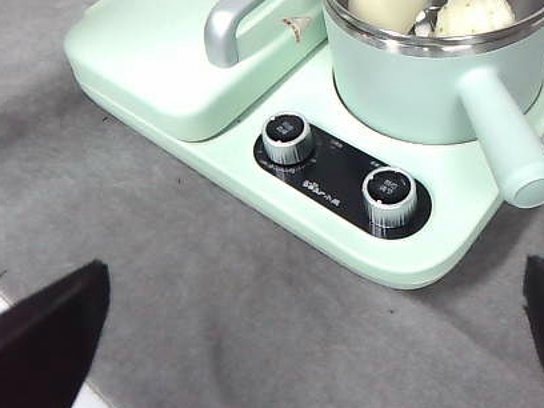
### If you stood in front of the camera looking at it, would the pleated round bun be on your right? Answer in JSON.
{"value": "no"}

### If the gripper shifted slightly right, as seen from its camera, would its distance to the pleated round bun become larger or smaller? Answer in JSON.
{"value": "smaller"}

